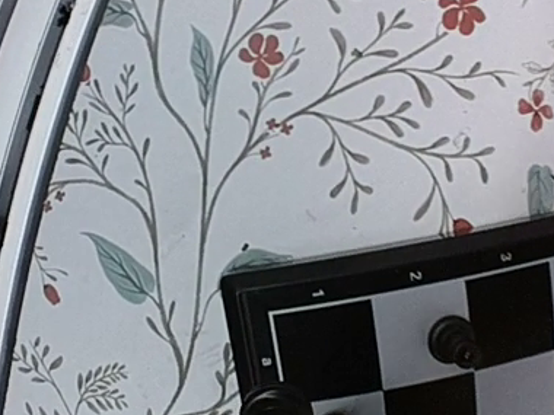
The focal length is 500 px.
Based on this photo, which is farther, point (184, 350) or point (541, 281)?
point (184, 350)

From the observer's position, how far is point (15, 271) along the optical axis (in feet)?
0.58

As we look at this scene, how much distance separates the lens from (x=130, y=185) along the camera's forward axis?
176 mm

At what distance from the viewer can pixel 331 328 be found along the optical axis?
6.10 inches

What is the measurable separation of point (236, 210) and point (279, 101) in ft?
0.14

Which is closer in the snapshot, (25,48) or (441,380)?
(441,380)

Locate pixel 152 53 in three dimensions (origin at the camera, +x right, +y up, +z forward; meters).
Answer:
(-0.046, 0.057, 0.175)

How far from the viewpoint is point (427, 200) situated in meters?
0.17

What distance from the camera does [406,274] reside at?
0.15 meters

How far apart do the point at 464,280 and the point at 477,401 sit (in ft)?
0.14

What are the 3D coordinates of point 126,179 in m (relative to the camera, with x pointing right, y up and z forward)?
(-0.055, 0.010, 0.176)

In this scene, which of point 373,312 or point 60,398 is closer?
point 373,312

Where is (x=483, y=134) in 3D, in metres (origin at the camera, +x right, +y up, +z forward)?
(0.074, 0.026, 0.168)

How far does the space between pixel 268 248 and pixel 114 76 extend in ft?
0.28

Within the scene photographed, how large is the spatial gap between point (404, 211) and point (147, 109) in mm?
99

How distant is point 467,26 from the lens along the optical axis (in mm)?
168

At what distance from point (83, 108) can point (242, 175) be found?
67 millimetres

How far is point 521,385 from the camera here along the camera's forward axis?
15.1 cm

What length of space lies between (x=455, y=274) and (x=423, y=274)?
1.1cm

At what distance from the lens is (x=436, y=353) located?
0.486 ft

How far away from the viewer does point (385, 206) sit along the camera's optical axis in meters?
0.17
